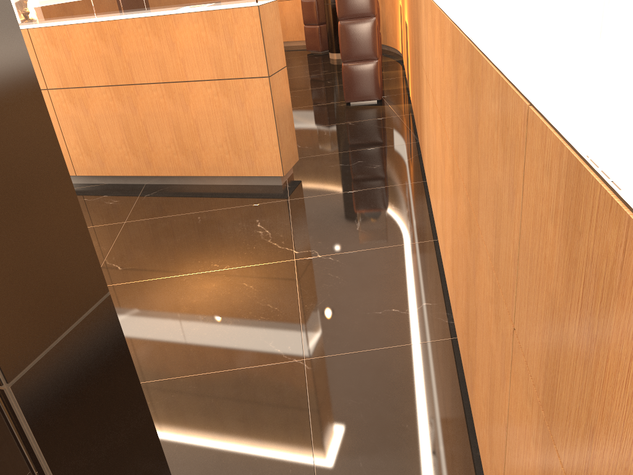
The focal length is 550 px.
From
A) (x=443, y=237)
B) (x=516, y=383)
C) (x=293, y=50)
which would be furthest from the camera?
(x=293, y=50)

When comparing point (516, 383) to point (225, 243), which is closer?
point (516, 383)

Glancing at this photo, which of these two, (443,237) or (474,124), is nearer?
(474,124)

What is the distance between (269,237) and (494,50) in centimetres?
271

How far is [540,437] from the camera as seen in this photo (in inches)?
41.7

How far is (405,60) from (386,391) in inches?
245

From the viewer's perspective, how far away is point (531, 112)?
1.00 m

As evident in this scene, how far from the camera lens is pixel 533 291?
1054 mm

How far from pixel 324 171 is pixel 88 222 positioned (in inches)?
80.8

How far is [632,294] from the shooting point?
609mm

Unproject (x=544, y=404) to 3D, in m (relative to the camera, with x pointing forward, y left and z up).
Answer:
(1.02, -0.42, -0.31)

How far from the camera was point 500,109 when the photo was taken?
4.21ft

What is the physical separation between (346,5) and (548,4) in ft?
19.6

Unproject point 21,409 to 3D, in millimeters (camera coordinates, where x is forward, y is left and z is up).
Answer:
(1313, 705, -411)

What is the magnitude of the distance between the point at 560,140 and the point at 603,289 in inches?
10.1

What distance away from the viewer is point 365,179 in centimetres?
467

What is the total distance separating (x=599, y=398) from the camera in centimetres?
73

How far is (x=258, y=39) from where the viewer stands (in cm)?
415

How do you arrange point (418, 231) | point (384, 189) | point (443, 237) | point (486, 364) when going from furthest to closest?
point (384, 189) → point (418, 231) → point (443, 237) → point (486, 364)

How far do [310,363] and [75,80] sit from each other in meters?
3.58

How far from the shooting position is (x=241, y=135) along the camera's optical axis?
4.58 m

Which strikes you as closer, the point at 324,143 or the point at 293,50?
the point at 324,143

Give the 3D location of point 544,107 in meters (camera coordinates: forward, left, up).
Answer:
(0.94, -0.39, 0.22)
